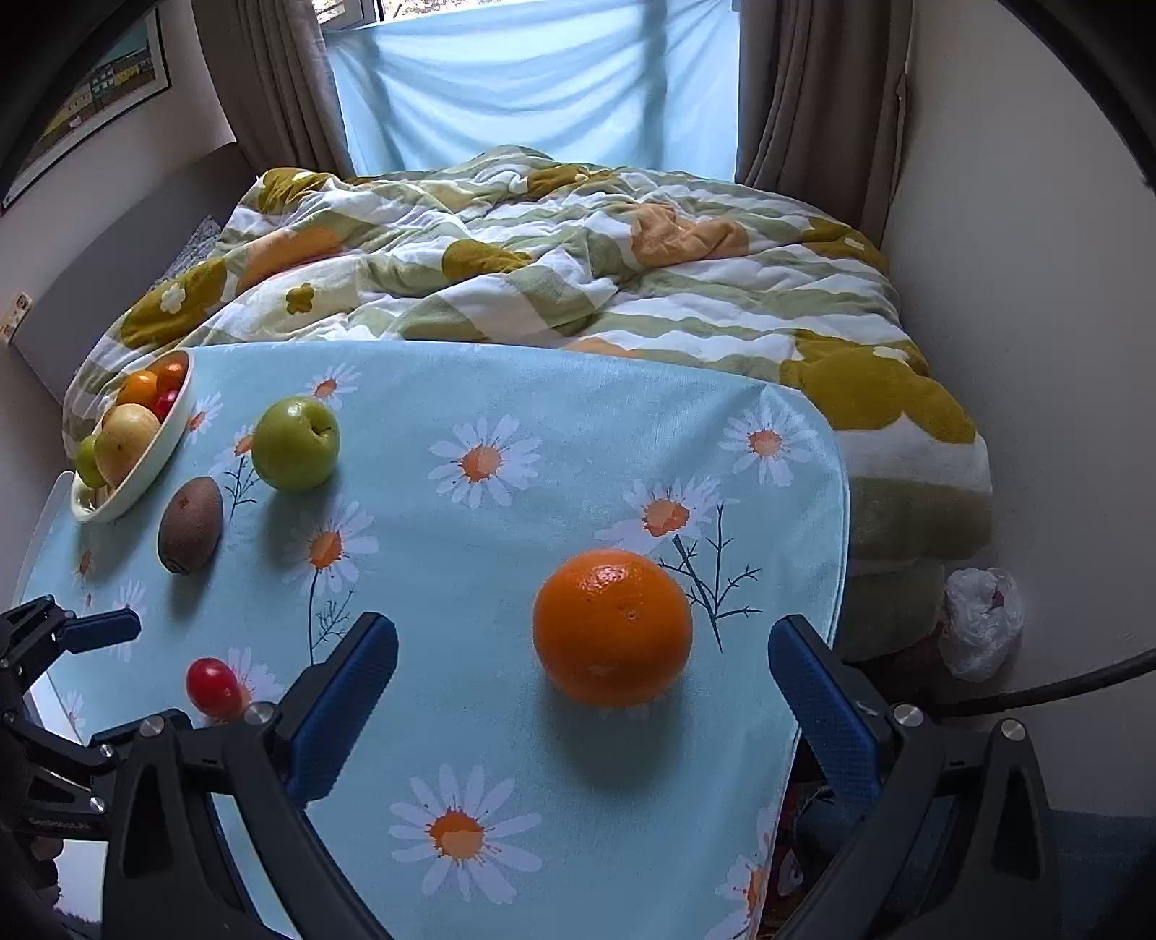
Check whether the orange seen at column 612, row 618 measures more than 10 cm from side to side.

no

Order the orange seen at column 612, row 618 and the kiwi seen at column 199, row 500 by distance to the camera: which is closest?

orange

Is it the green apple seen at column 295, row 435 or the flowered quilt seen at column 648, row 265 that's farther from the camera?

flowered quilt

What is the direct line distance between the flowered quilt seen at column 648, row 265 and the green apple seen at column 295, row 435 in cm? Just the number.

63.2

